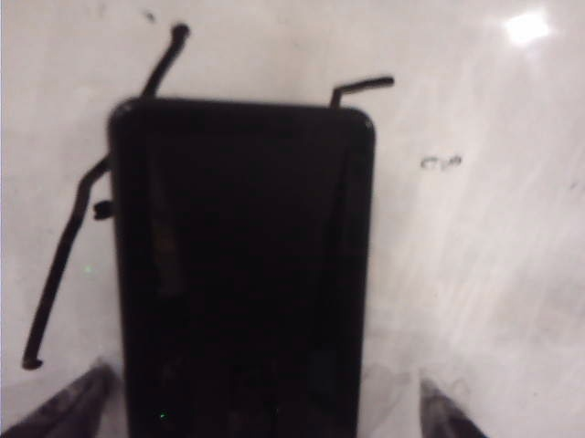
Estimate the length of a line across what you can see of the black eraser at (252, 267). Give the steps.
Real size ≈ 6.0 cm
Edges: (118, 267), (366, 267)
Apparent size = 366 - 118 = 248 px
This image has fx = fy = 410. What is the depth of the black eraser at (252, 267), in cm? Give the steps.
Distance from the camera = focal length · real size / apparent size = 410 · 6.0 / 248 = 9.9 cm
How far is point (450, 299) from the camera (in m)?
0.12
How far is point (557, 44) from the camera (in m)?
0.11
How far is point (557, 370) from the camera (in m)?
0.14
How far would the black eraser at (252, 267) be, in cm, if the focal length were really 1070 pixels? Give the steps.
Distance from the camera = focal length · real size / apparent size = 1070 · 6.0 / 248 = 25.9 cm
